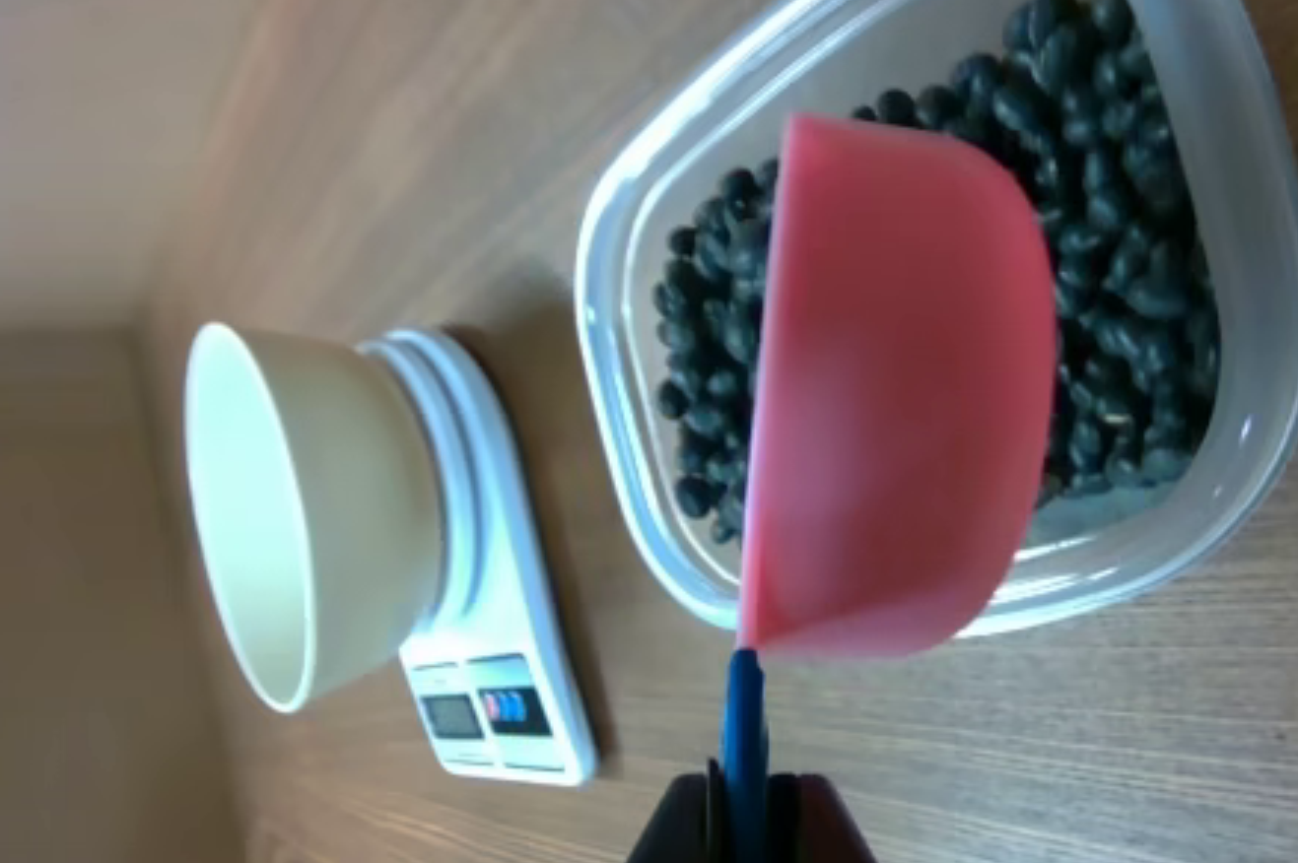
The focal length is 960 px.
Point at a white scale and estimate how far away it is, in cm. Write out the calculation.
Position in the image: (486, 663)
Opposite edges: (399, 331), (517, 779)
Size in pixels = √((517 − 399)² + (779 − 331)²) = 463 px
Actual size ≈ 21.5 cm
Distance from the camera = focal length × actual size / size in pixels = 960 × 21.5 / 463 = 44.6 cm
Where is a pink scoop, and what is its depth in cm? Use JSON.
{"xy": [906, 344], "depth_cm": 10.1}
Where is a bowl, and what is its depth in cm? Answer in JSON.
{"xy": [906, 1], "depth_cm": 16.9}
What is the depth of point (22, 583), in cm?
95.7
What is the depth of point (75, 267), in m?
0.88
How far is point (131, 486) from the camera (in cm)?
102.7
